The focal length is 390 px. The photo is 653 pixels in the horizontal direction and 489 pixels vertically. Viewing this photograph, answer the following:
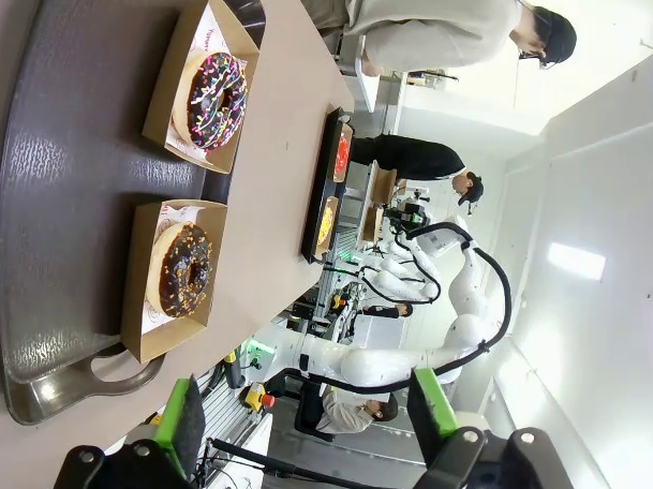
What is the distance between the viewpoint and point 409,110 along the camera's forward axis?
14.537 feet

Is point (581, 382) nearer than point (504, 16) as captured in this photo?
No

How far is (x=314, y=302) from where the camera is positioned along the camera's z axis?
2.83 metres

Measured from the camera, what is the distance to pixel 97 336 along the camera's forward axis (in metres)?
0.28

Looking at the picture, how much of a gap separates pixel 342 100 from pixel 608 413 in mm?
2529

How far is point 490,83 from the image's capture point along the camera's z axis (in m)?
3.85

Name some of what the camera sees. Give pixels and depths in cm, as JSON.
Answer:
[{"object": "dark sprinkled donut", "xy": [217, 86], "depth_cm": 31.7}, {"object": "chocolate-brown donut", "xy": [184, 270], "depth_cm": 35.0}]

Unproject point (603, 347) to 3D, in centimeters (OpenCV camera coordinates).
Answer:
(201.0, 73.0, 224.5)

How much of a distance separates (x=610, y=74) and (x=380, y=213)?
253.2 centimetres

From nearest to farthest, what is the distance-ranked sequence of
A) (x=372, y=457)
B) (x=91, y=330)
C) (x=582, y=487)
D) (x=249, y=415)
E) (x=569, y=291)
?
(x=91, y=330)
(x=249, y=415)
(x=582, y=487)
(x=569, y=291)
(x=372, y=457)

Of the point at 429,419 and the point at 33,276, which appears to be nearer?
the point at 429,419

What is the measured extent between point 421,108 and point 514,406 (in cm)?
345.4

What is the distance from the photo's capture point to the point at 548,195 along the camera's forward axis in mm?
3763

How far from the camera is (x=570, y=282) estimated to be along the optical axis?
9.765ft

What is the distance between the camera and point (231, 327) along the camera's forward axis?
0.60m

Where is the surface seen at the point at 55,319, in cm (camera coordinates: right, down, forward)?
(-19.8, 5.3, 23.2)

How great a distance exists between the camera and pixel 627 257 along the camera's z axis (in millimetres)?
2190

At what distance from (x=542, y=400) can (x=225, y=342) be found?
10.941 feet
